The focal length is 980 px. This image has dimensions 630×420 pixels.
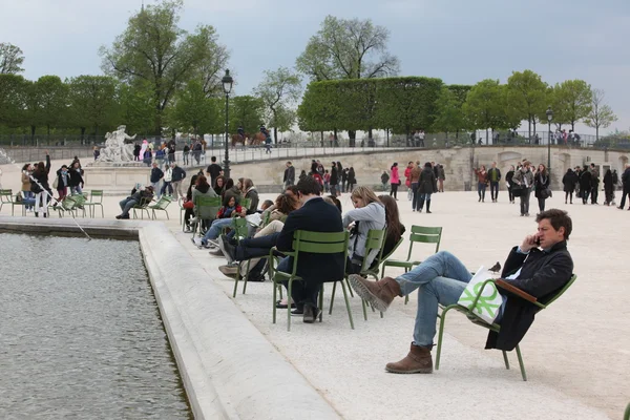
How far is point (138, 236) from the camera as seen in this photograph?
16359mm

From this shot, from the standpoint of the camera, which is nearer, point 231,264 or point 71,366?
point 71,366

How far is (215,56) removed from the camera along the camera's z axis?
6819 cm

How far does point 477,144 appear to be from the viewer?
62594mm

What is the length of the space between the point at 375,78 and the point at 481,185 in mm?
37174

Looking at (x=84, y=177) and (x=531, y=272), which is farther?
(x=84, y=177)

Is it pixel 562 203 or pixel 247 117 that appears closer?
pixel 562 203

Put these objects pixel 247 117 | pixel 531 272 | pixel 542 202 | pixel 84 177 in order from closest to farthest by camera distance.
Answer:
pixel 531 272, pixel 542 202, pixel 84 177, pixel 247 117

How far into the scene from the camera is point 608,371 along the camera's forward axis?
18.9 feet

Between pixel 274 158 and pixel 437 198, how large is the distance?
20.8 metres

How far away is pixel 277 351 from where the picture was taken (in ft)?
19.2

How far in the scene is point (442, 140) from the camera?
61.4m

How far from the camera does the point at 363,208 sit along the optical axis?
7.80 meters

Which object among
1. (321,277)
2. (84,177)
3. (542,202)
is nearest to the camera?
(321,277)

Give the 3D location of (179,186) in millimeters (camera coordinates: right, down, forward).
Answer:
(-4051, -704, 29125)

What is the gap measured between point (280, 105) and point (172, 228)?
188ft

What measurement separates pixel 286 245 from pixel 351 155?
170 feet

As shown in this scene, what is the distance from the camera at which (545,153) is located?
61625mm

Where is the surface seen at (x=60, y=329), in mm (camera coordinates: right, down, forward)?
(-1964, 919, 7539)

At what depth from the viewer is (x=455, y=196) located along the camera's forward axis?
118 feet

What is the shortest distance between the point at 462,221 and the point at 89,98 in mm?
46907

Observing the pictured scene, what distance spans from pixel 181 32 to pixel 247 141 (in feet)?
27.8

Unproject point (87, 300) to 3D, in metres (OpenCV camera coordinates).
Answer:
(-2.10, 0.84, 9.02)
